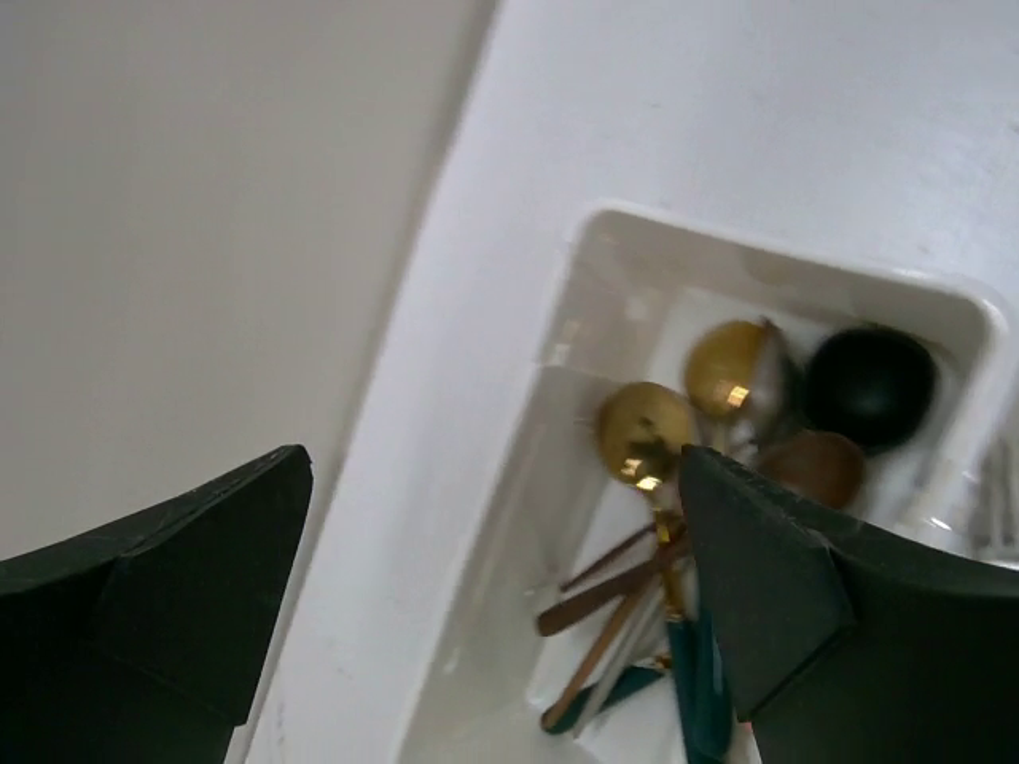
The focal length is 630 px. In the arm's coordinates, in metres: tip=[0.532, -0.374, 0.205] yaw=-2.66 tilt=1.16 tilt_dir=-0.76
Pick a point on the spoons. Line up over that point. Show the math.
Spoons: pixel (644, 433)
Spot straight below the gripper: (726, 472)
Error right in the picture ≈ -0.012 m
Error up in the picture ≈ 0.014 m
Picture right, in the arm's axes = (cos(yaw), sin(yaw)) = (cos(-2.66), sin(-2.66)) = (-0.886, -0.463)
Picture up, in the arm's axes = (-sin(yaw), cos(yaw)) = (0.463, -0.886)
Move = error right × picture right + error up × picture up = -0.012 × (-0.886, -0.463) + 0.014 × (0.463, -0.886) = (0.017, -0.007) m
Target = tip + move = (0.532, -0.374) + (0.017, -0.007) = (0.549, -0.381) m
Distance to move = √(0.017² + (-0.007)²) = 0.018 m
Lined up before moving (within 0.02 m)? 0.018 < 0.02, so yes
